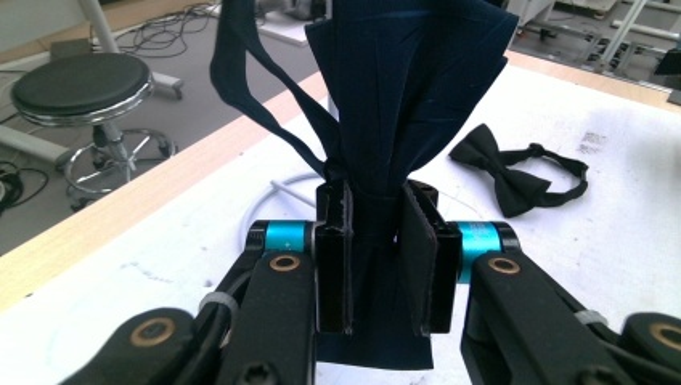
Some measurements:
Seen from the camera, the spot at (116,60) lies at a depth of 0.959 meters.
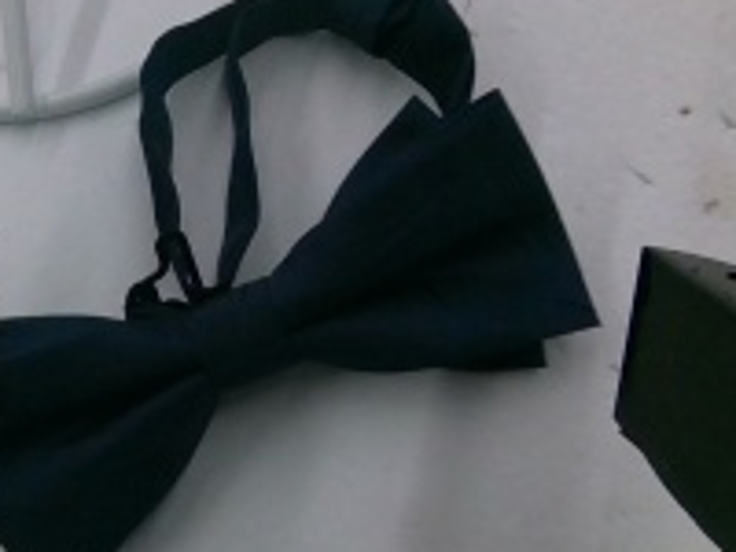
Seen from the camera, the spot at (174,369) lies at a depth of 0.140 meters.
